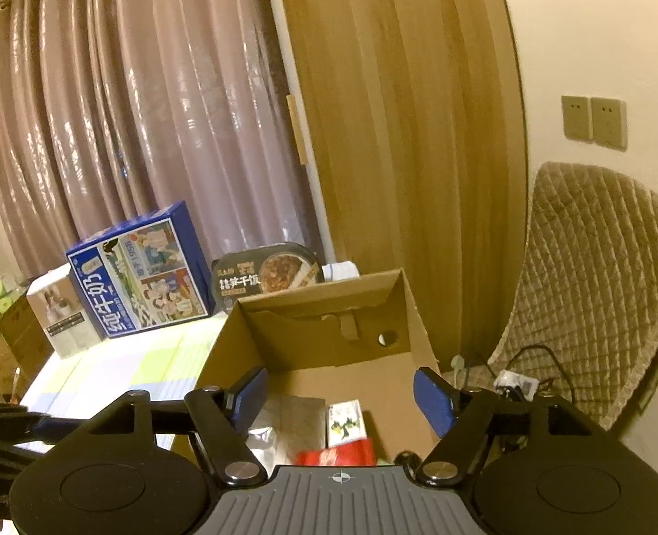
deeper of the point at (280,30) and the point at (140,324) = The point at (280,30).
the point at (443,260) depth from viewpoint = 0.781 m.
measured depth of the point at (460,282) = 0.810 m.
